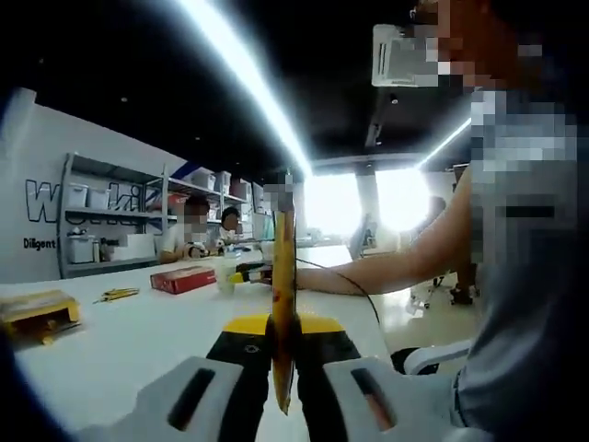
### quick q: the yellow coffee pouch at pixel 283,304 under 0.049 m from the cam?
no

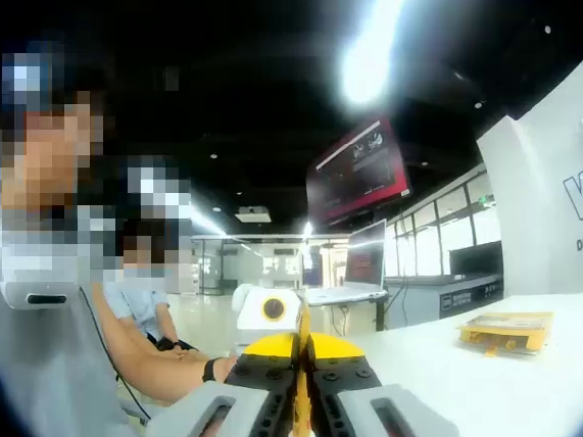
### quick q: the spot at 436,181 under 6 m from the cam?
yes

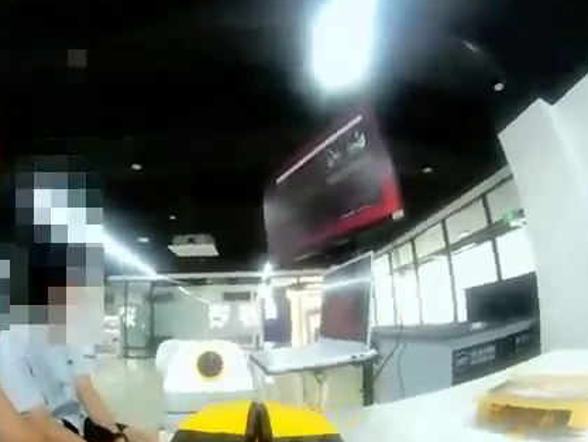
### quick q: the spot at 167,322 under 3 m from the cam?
no

